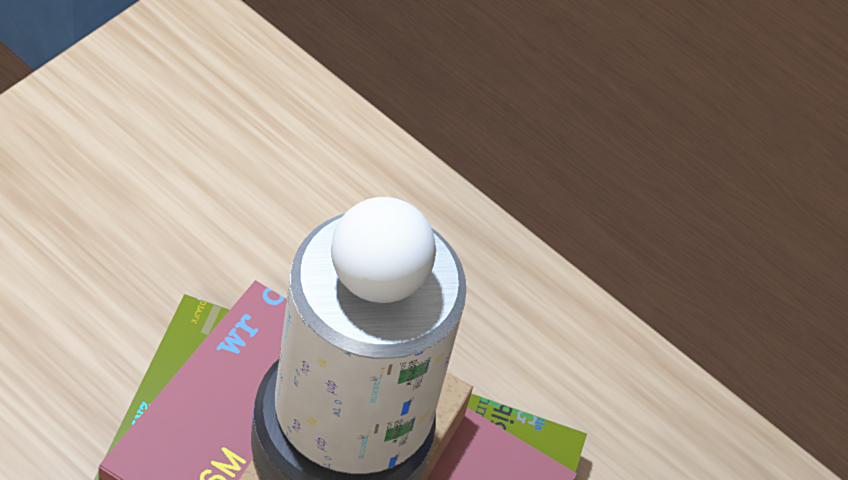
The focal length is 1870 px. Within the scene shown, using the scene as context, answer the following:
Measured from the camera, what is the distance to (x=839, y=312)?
221.9cm

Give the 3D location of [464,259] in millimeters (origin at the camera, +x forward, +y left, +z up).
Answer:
(1047, -23, -11)

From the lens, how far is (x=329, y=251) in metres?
0.783

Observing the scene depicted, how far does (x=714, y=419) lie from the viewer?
100.9cm

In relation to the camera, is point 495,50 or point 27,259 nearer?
point 27,259

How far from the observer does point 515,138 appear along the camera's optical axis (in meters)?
2.305

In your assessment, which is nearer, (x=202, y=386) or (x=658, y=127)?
(x=202, y=386)

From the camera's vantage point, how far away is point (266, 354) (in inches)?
37.58

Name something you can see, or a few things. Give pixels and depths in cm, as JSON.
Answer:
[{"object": "ball", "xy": [383, 250], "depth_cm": 73.9}]

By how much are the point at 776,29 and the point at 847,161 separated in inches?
8.73

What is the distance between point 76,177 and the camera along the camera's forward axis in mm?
1045

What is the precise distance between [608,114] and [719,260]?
0.243 m

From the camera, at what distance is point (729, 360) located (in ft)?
7.087

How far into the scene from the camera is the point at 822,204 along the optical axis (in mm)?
2308

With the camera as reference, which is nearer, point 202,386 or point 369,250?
point 369,250

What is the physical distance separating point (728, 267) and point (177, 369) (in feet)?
4.493

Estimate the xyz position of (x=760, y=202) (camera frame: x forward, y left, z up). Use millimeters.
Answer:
(2297, -412, 46)

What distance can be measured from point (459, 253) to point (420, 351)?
0.940 feet
